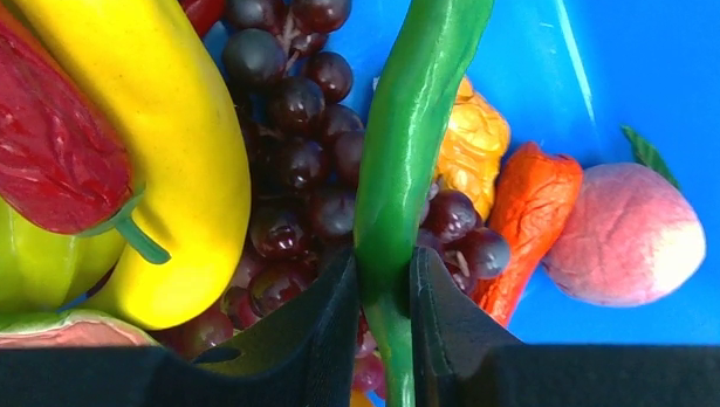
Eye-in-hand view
Of the long green pepper at <413, 131> and the orange carrot at <530, 206>, the shallower in depth is the long green pepper.
Comparing the yellow banana at <144, 107> and the red chilli at <4, 131>, the more distant object is the yellow banana.
Seen from the camera, the spot at pixel <12, 39> lies at a depth of 105 mm.
Depth-wise, of the spot at pixel <150, 291> and the spot at pixel <317, 398>, the nearer is the spot at pixel <317, 398>.
Judging by eye, the spot at pixel <217, 228> is 151 mm from the camera.
Looking at the spot at pixel <12, 316> and the spot at pixel <360, 26>, the camera sits closer to the spot at pixel <12, 316>.
